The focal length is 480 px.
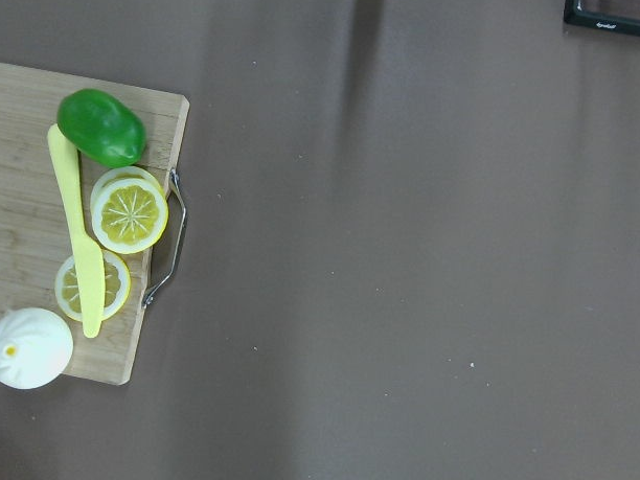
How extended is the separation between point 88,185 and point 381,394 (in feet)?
0.951

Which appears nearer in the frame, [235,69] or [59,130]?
[59,130]

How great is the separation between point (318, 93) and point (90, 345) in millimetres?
276

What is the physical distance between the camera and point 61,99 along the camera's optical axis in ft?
1.315

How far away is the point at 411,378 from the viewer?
39.1 centimetres

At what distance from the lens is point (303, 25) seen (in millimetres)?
419

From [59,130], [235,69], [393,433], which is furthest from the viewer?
[235,69]

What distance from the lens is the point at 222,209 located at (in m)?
0.405

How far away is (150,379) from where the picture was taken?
1.292 feet

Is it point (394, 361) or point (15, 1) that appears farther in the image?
point (15, 1)

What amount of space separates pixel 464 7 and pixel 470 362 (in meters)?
0.304

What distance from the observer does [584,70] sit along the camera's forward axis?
412 millimetres

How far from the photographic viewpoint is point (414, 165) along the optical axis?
1.335ft

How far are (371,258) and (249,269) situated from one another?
0.102 meters

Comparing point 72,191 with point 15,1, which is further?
point 15,1

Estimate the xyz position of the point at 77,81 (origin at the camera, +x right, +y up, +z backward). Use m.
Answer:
(-0.201, 0.132, -0.403)

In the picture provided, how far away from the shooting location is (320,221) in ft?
1.324

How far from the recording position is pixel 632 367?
39.0 cm

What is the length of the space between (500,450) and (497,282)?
0.133 m

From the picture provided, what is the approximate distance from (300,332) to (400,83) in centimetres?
22.7

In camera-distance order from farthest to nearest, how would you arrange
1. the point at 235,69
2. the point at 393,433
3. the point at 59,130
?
the point at 235,69 → the point at 393,433 → the point at 59,130

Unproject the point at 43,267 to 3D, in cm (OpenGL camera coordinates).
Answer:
(-22.0, -2.2, -38.8)

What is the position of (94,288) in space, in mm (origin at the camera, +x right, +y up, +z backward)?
(-174, -37, -377)
